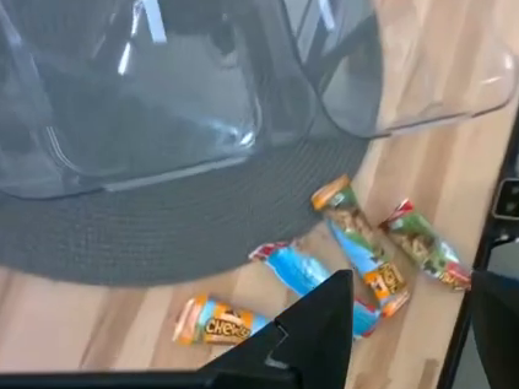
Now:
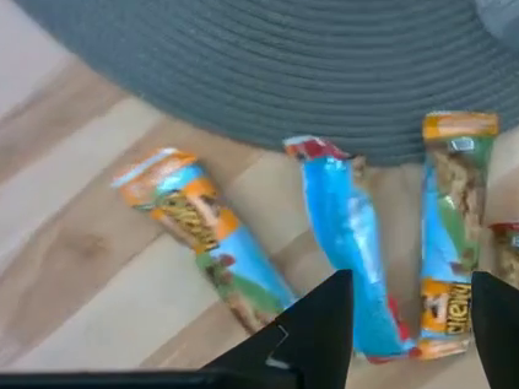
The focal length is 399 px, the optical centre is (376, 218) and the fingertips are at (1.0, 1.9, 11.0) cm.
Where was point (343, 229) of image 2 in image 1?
[307, 278]
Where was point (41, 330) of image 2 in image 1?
out of view
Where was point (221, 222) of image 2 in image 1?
[244, 319]
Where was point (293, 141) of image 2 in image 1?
[254, 253]
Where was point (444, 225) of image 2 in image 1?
[355, 242]
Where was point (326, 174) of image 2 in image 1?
[282, 257]
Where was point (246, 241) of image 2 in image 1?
[260, 320]
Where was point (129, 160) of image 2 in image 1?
[170, 321]
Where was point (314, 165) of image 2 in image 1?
[272, 257]
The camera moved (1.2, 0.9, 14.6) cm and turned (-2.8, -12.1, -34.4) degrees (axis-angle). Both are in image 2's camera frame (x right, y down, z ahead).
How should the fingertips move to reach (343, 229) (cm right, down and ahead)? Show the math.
Same point in image 1: (307, 278)
Lens distortion: small
With the camera's turn undone = (307, 278) rotated by (2.8, 12.1, 34.4) degrees = (372, 234)
Parallax in x = 372 - 343 = 29 px
Pixels from centre = 372 - 376 = -4 px
Depth = (focal length * move right - pixels from centre * move ahead) / parallax = (399 * 1.2 - (-4) * 14.6) / 29 = (478.8 - (-58.4)) / 29 = 537.2 / 29 = 18.5 cm
Right of the camera = (x - centre x) * depth / focal length = (343 - 376) * 18.5 / 399 = -1.5 cm
Down from the camera = (y - centre y) * depth / focal length = (229 - 218) * 18.5 / 399 = 0.5 cm
From the fingertips = (right, down, depth) - fingertips = (-1.5, 0.5, 18.5) - (1.0, 1.9, 11.0) = (-2.5, -1.4, 7.5) cm
Would closing now pinch that exact spot? no
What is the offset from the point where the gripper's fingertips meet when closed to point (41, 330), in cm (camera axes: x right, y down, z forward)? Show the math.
Same point in image 1: out of view, so can't triangulate
Estimated depth ~ 21.2 cm
Right of the camera ~ -18.1 cm
Down from the camera ~ 6.1 cm
From the fingertips = (right, down, depth) - fingertips = (-18.1, 6.1, 21.2) - (1.0, 1.9, 11.0) = (-19.1, 4.2, 10.2) cm
Would closing now pinch that exact spot? no
